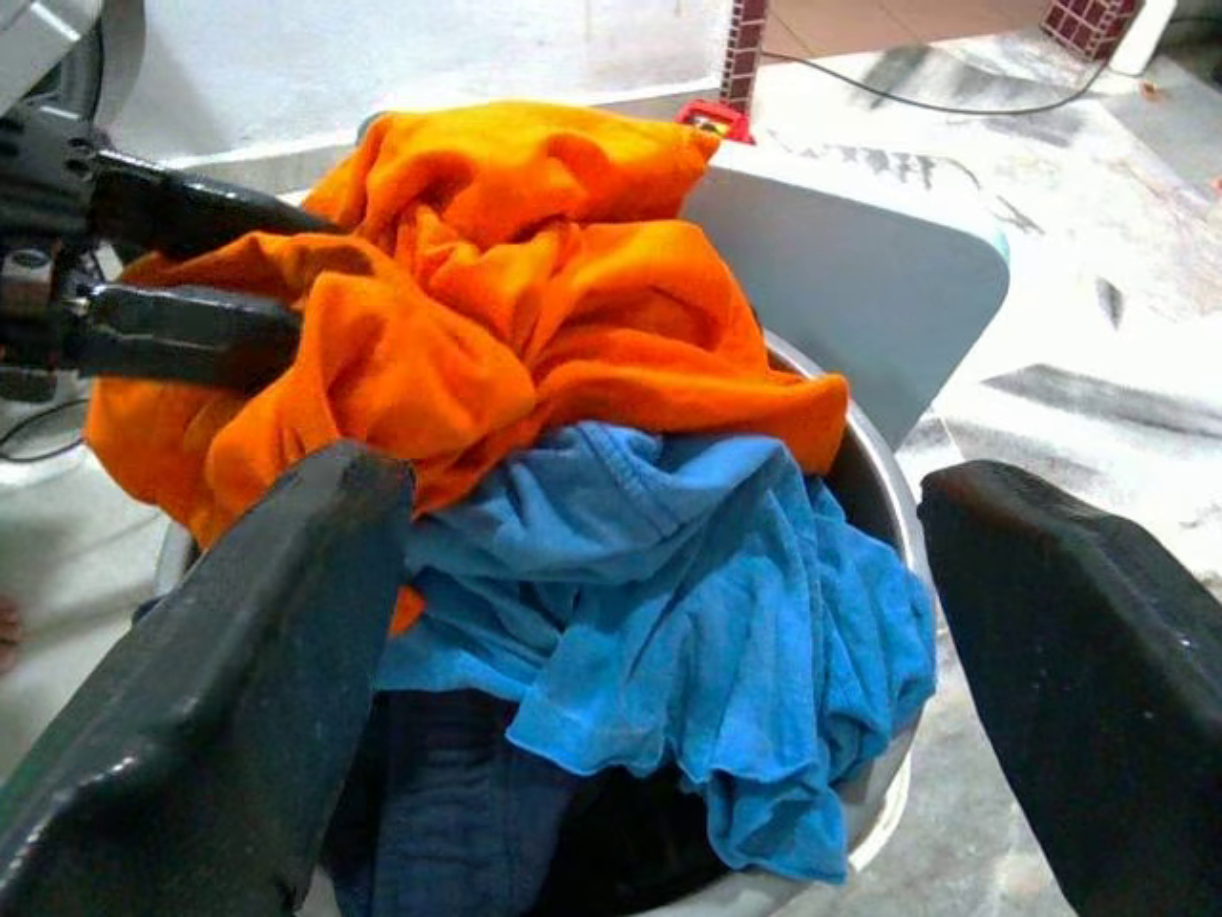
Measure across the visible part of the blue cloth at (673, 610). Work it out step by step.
Real size ≈ 12.2 cm
Opposite edges: (591, 773), (762, 437)
Size in the image = sqrt((762 - 591)^2 + (773 - 437)^2) = 377 px
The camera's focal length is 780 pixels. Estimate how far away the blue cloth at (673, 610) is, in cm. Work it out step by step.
Depth = focal length * real size / size in the image = 780 * 12.2 / 377 = 25.2 cm
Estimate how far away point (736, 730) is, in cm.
24.4
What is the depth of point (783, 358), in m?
0.354
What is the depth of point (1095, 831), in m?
0.071
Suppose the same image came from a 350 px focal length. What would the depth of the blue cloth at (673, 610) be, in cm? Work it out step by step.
Depth = focal length * real size / size in the image = 350 * 12.2 / 377 = 11.3 cm
